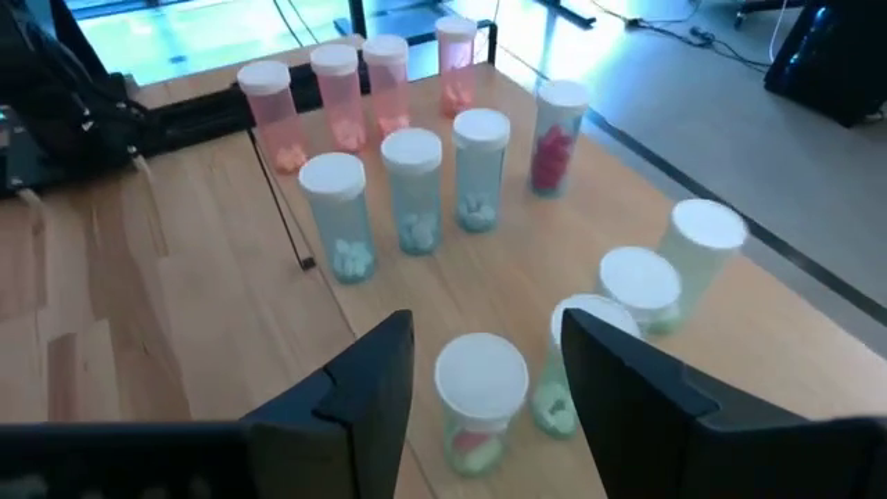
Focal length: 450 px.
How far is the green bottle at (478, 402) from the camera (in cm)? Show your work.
Real span ~ 2.2 cm
Edge pixels: (443, 408), (526, 396)
Span in the image = sqrt((526 - 443)**2 + (408 - 396)**2) = 84 px
Distance = focal length * real span / span in the image = 450 * 2.2 / 84 = 11.8 cm
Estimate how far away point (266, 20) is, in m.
2.756
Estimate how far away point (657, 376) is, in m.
0.070
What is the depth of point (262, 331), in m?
0.374
